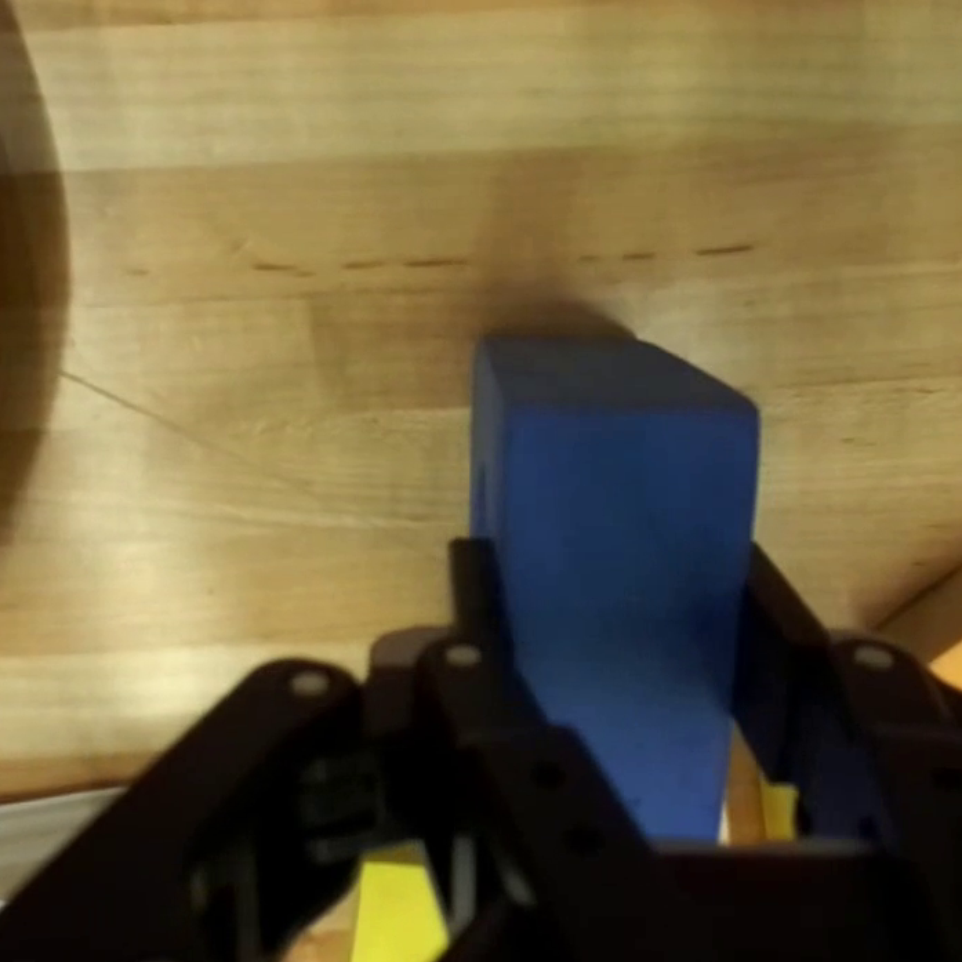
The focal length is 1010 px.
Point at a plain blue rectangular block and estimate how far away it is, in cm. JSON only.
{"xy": [619, 439], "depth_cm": 14.2}
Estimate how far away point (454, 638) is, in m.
0.129
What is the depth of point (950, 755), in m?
0.099
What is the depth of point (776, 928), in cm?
8.5
